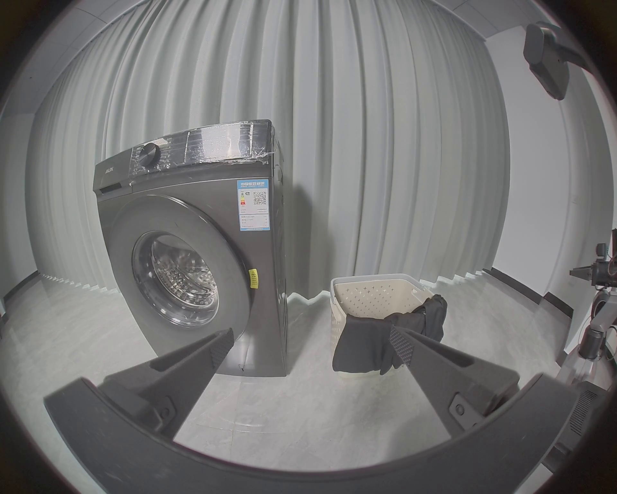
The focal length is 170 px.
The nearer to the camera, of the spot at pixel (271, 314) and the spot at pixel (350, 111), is the spot at pixel (271, 314).
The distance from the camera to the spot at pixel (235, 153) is 29.4 cm.
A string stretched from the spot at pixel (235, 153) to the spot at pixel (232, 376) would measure 78.2 cm.
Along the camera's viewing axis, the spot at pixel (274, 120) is 69.5 cm out.
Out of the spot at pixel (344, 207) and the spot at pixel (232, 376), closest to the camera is the spot at pixel (232, 376).
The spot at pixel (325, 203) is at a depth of 92.7 cm.
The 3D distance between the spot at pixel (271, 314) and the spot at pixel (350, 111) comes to 102.5 cm.
